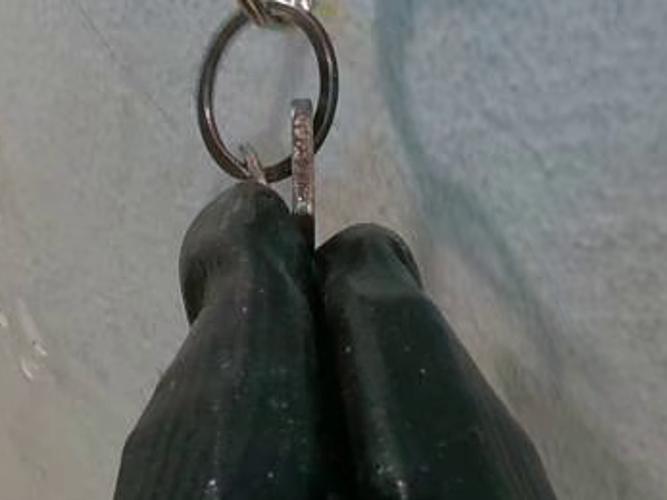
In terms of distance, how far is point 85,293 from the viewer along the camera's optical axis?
24.9 centimetres

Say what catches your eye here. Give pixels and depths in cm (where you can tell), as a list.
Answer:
- grey wall (633,172): 10.0 cm
- shiny metal key ring (268,104)

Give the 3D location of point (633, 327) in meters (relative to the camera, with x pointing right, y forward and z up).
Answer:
(0.039, 0.107, -0.010)

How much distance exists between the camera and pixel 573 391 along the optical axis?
0.390 ft

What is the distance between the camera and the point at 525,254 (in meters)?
0.116

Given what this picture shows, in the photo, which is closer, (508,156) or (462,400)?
(462,400)

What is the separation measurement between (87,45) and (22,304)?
15.0 centimetres

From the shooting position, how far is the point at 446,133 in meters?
0.119

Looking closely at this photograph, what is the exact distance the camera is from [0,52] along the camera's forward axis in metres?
0.237

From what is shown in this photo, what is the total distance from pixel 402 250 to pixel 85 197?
14.0 cm

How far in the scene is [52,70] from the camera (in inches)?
8.34

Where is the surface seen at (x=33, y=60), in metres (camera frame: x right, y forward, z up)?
(-0.088, 0.220, 0.056)

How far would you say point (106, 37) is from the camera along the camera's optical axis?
0.604 feet

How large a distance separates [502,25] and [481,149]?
0.018 m

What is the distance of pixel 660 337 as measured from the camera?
105 mm

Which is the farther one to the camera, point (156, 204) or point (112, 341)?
point (112, 341)

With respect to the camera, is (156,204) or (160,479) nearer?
(160,479)
